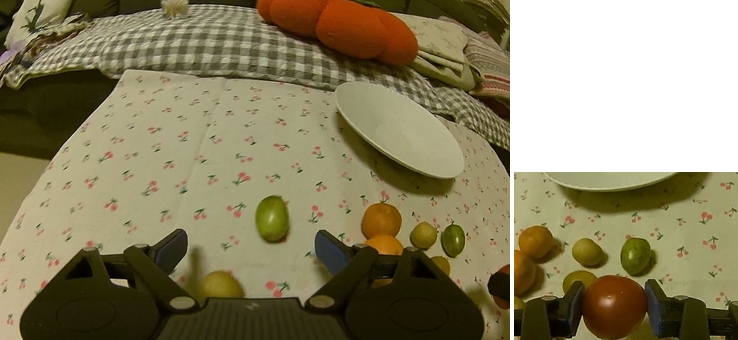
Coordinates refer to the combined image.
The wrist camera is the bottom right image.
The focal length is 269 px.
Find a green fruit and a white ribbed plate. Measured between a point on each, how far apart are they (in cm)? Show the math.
Green fruit: at (635, 255), depth ~ 23.1 cm
White ribbed plate: at (579, 174), depth ~ 33.8 cm
Gap in the image plane ~ 11.0 cm
Depth gap = 33.8 - 23.1 = 10.7 cm
Straight-line distance = sqrt(gap in the image plane**2 + depth gap**2) = sqrt(11.0**2 + 10.7**2) = 15.3 cm
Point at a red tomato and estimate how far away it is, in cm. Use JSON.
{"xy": [614, 306], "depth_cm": 11.7}
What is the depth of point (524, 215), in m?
0.319
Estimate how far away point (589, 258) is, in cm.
24.6
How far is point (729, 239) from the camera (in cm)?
25.1
